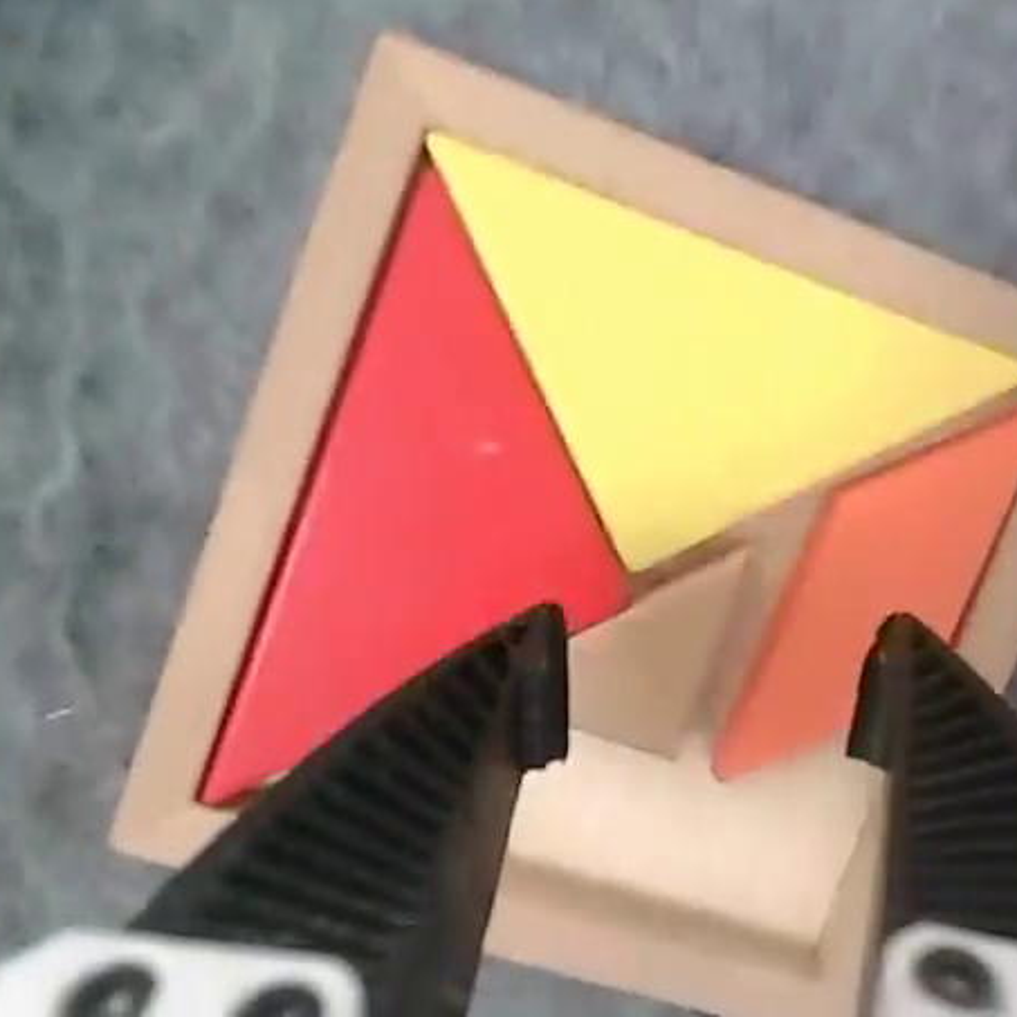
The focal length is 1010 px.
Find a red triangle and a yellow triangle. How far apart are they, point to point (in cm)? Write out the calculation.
Red triangle: pixel (445, 517), depth ≈ 14.5 cm
Yellow triangle: pixel (715, 382), depth ≈ 14.9 cm
Difference in the image plane ≈ 4.4 cm
Depth difference = 14.9 − 14.5 = 0.4 cm
Straight-line distance = √(difference in the image plane² + depth difference²) = √(4.4² + 0.4²) = 4.4 cm
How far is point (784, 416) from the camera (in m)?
0.15
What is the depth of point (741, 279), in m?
0.15
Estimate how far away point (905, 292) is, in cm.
15.2
